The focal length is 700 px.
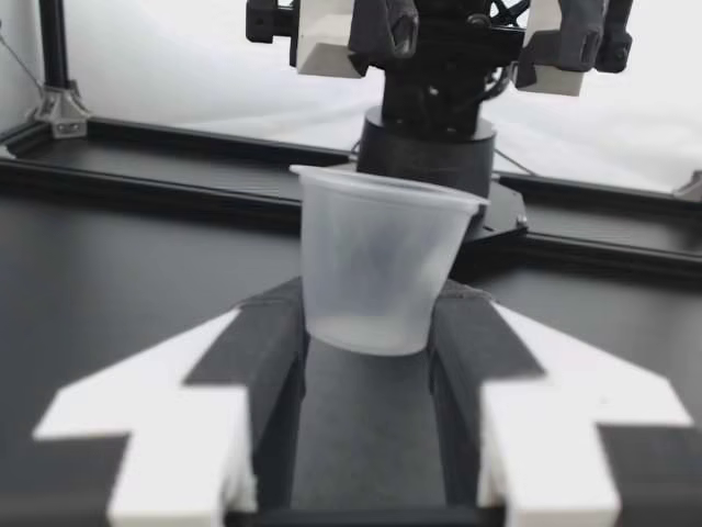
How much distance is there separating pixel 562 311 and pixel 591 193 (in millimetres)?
261

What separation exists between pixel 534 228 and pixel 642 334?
0.600 ft

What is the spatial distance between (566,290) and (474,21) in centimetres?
22.2

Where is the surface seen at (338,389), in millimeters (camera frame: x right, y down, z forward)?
(-21, 77, 417)

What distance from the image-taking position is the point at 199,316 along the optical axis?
473 mm

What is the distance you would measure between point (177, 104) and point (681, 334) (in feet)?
2.166

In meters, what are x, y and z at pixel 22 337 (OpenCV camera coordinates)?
(-0.216, 0.048, 0.431)

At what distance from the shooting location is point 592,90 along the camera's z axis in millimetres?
867

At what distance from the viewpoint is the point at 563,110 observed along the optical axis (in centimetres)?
89.7

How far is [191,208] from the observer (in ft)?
2.080

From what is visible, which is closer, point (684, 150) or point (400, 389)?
point (400, 389)

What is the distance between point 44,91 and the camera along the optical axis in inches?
30.31

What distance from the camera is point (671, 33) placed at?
80.3cm

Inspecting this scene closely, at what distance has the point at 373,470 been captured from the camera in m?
0.359

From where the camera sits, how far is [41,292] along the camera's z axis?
48.1 centimetres

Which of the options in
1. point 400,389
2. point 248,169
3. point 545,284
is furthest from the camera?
point 248,169

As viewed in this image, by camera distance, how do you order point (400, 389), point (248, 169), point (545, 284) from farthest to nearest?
point (248, 169), point (545, 284), point (400, 389)

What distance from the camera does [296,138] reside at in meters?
0.891

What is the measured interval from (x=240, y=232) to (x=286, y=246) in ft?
0.149

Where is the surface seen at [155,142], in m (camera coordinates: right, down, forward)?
(-0.244, -0.132, 0.785)

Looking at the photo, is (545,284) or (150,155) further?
(150,155)

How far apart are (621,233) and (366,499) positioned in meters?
0.436
